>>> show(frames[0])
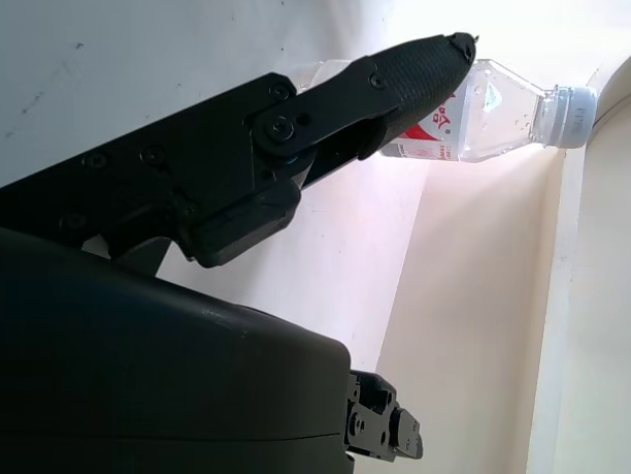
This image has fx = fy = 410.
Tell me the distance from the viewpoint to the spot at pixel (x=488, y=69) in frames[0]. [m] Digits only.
0.23
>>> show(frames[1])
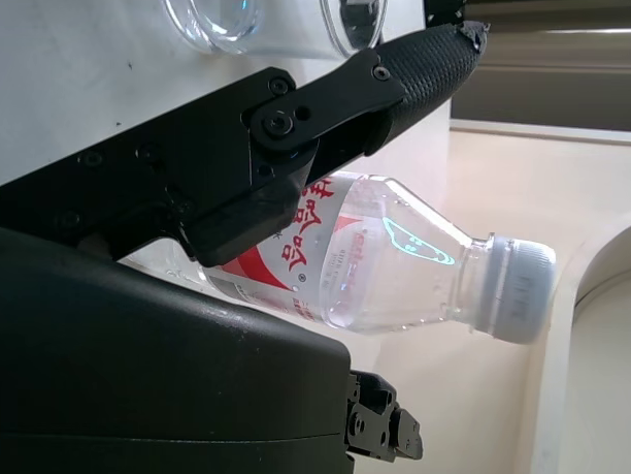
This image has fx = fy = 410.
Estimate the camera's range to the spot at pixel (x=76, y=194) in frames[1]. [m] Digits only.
0.07
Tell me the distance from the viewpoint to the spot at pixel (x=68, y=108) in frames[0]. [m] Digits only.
0.14
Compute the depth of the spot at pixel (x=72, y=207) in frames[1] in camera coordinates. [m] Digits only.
0.07
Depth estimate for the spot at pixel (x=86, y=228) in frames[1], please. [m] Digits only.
0.07
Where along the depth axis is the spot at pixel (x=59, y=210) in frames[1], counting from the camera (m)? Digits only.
0.07
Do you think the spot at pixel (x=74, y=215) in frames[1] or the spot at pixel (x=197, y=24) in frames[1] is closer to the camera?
spot at pixel (x=74, y=215) in frames[1]
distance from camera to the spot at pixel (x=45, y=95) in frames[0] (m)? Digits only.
0.14
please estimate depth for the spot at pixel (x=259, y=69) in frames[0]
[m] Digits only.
0.23
